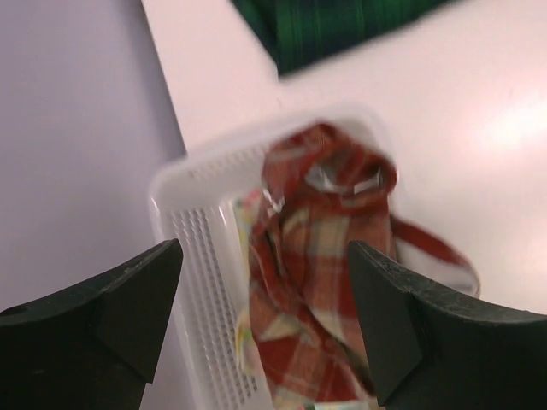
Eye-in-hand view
The estimated depth of pixel x=512, y=15 from the camera is 0.362 metres.
The estimated depth of the basket located at x=201, y=256 from the camera is 0.420 metres.
The estimated depth of pixel x=114, y=91 from the camera is 0.434 metres.
The estimated depth of pixel x=159, y=348 from the camera is 0.122 metres.
The estimated depth of pixel x=420, y=351 from the camera is 0.073 metres.
